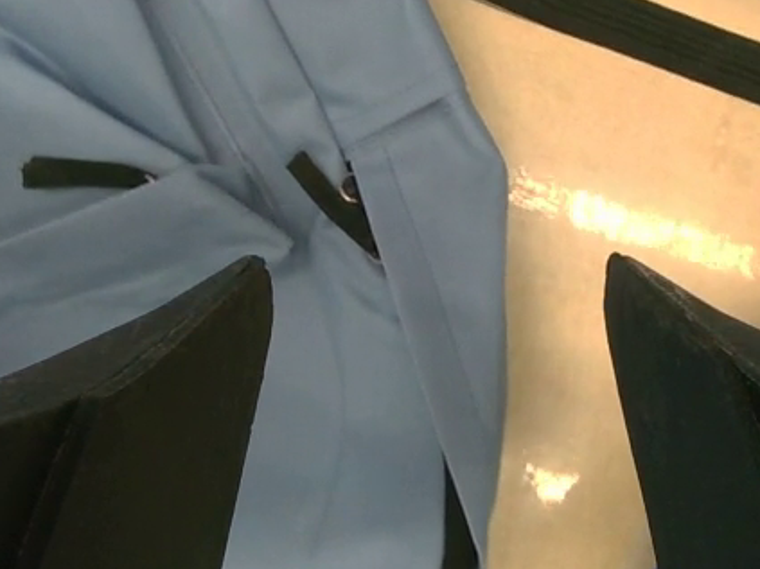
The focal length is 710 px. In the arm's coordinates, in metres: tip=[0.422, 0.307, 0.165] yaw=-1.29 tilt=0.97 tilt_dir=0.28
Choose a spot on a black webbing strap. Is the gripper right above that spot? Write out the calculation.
Black webbing strap: pixel (663, 42)
Going straight down, the gripper lands at: (438, 264)
Gap right in the image ~ 0.096 m
Gap up in the image ~ 0.093 m
Image right, in the arm's axes = (cos(yaw), sin(yaw)) = (cos(-1.29), sin(-1.29)) = (0.277, -0.961)
Image up, in the arm's axes = (-sin(yaw), cos(yaw)) = (0.961, 0.277)
Move = gap right * image right + gap up * image up = 0.096 * (0.277, -0.961) + 0.093 * (0.961, 0.277) = (0.116, -0.066) m
Goal = tip + move = (0.422, 0.307) + (0.116, -0.066) = (0.538, 0.241) m
Distance to move = sqrt(0.116**2 + (-0.066)**2) = 0.133 m
Lined up (within 0.02 m)? 0.133 >= 0.02, so no
